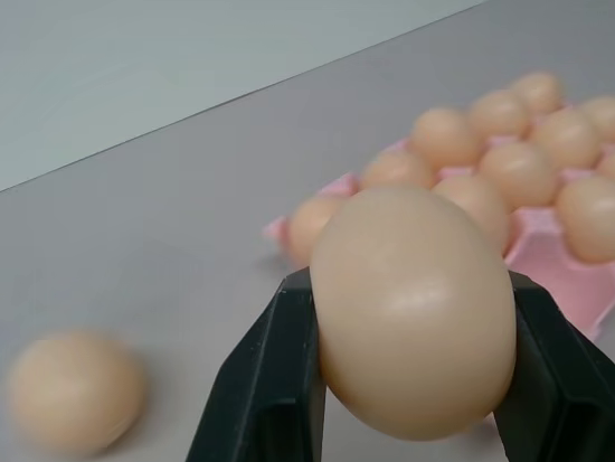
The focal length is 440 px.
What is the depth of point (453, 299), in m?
0.069
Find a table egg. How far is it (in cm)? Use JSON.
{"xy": [74, 392], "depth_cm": 13.9}
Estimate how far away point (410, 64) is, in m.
0.391
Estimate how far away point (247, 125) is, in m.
0.309
